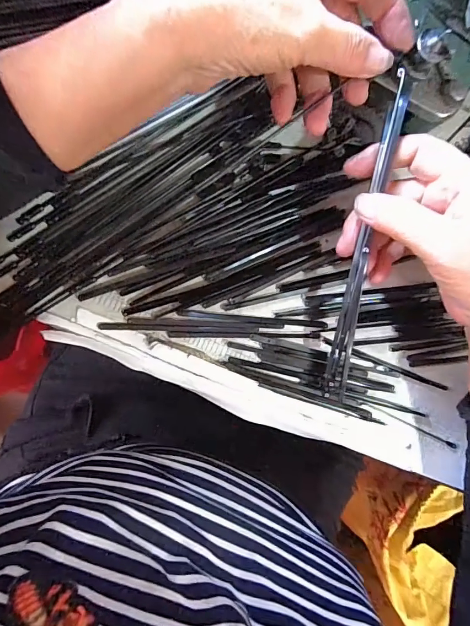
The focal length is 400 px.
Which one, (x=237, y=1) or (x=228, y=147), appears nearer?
(x=237, y=1)

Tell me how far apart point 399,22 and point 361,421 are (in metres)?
0.234

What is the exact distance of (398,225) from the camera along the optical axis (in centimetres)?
20.9

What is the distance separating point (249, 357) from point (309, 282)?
6.5cm

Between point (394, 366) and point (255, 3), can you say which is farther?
point (394, 366)

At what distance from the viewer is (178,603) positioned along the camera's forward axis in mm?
191

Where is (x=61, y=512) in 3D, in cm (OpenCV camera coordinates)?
(-8.5, 9.8, 19.6)

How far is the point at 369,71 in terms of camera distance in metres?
0.200

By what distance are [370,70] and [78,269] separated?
7.64 inches

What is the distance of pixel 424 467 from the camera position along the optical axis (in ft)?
0.947

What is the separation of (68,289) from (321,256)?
0.163 metres

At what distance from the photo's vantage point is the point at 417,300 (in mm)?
272

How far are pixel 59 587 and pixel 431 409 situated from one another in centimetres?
25.0

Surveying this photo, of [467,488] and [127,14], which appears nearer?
[127,14]

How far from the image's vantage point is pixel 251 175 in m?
0.254

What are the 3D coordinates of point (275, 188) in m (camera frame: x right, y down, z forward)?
(0.026, -0.080, 0.256)

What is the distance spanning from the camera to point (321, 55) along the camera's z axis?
17.9cm

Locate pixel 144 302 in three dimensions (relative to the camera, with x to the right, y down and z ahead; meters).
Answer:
(-0.057, -0.006, 0.251)

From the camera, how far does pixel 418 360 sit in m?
0.280

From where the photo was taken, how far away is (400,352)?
280 millimetres

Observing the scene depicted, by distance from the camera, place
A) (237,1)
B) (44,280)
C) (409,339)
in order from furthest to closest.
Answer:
(409,339)
(44,280)
(237,1)

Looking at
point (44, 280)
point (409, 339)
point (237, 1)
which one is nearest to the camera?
point (237, 1)

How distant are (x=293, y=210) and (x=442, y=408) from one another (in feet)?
0.580
